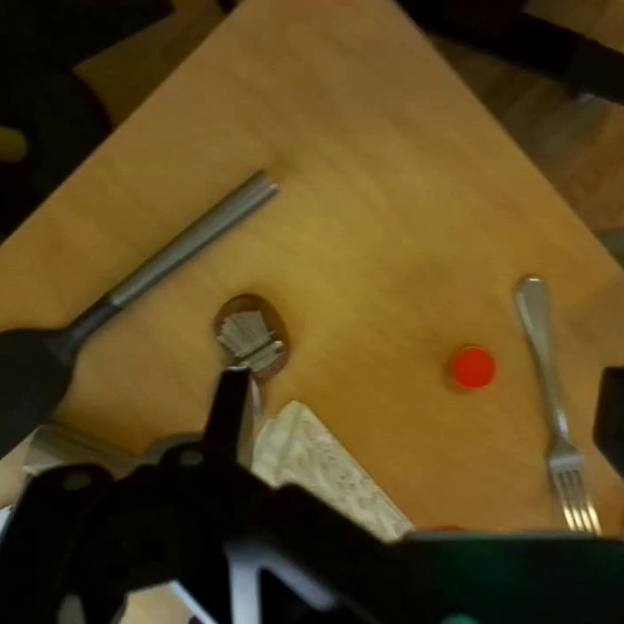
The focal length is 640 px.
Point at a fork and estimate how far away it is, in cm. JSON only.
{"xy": [548, 397], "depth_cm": 49.2}
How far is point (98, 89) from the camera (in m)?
1.279
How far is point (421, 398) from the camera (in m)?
0.514
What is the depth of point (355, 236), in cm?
50.1
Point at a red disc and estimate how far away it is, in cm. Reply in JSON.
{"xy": [473, 367], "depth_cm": 49.5}
